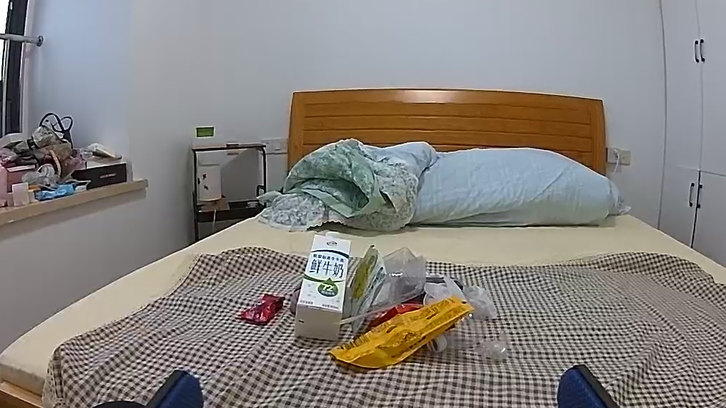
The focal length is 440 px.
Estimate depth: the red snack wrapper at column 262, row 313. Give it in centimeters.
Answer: 77 centimeters
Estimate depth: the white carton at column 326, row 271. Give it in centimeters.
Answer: 73 centimeters
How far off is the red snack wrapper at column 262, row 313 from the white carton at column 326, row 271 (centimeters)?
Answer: 15 centimeters
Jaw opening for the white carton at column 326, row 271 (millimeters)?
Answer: 69 millimeters
